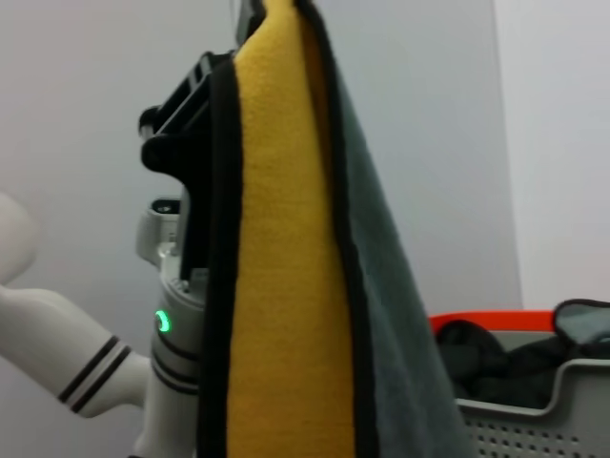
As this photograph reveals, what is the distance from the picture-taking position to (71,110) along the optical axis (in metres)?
0.670

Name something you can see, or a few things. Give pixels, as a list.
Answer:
- towel [281,287]

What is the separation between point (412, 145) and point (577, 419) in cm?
50.3

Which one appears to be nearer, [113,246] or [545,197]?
[113,246]

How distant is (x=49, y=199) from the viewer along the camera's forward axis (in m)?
0.664

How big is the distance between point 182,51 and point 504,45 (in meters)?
0.460

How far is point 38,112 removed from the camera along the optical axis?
65.9 centimetres

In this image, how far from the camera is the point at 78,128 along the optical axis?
2.210ft

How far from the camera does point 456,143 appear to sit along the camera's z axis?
2.727ft

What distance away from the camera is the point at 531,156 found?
2.697ft

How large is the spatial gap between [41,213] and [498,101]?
635mm

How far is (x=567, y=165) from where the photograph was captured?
777mm

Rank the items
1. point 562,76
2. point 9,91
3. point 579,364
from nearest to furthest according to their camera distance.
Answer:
point 579,364
point 9,91
point 562,76

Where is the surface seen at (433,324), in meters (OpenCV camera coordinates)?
(0.147, 0.114, 0.698)

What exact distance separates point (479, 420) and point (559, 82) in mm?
531

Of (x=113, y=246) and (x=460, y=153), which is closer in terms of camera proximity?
(x=113, y=246)

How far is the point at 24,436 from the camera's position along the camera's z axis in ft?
2.159

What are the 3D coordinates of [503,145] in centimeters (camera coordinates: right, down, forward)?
(28.3, -12.5, 85.4)
